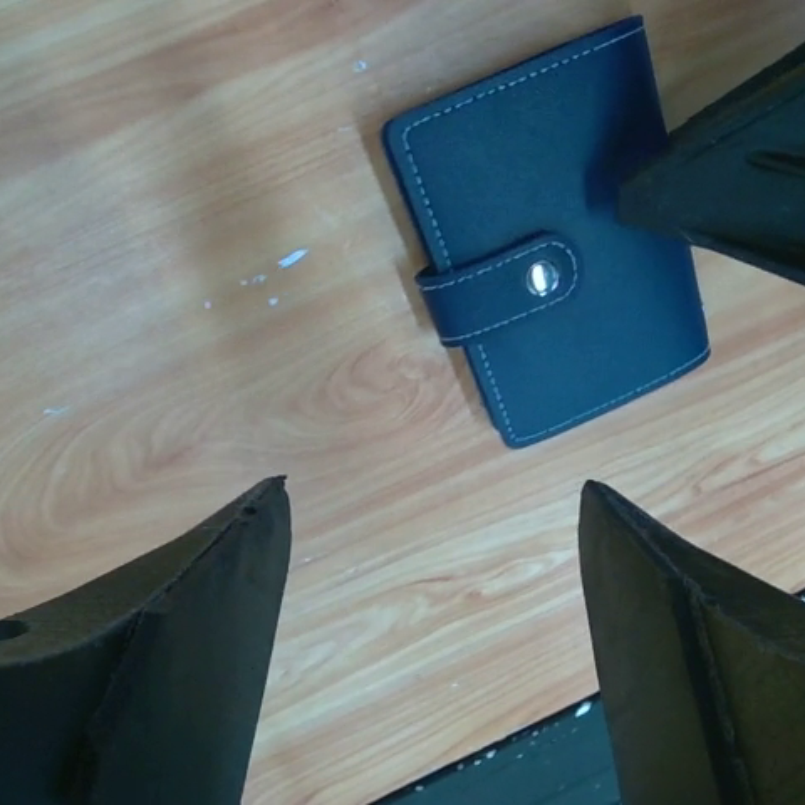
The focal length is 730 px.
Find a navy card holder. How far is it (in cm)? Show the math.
Position in the image: (557, 289)
Edges: (510, 68), (592, 417)
Size in pixels = sqrt((592 - 510)^2 + (417 - 68)^2) = 359 px
Physical size ≈ 10.3 cm
Depth = focal length * physical size / size in pixels = 730 * 10.3 / 359 = 20.9 cm
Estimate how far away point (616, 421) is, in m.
0.251
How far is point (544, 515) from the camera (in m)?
0.259
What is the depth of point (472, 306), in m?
0.203
